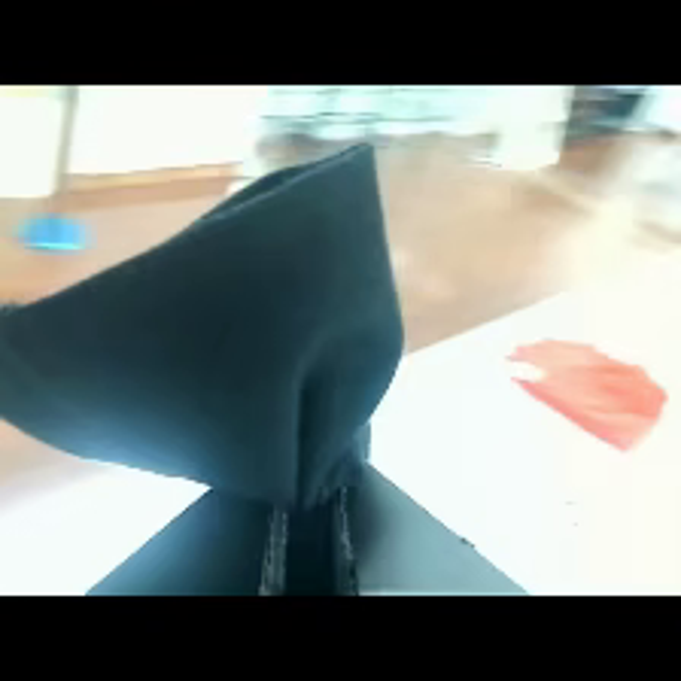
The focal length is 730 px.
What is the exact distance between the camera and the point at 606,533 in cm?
102.2

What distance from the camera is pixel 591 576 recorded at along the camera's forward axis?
95.3cm

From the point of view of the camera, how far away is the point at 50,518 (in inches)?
30.55

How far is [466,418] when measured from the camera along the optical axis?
3.775 feet

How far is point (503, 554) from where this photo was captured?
93.8cm

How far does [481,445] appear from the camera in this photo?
3.617 feet
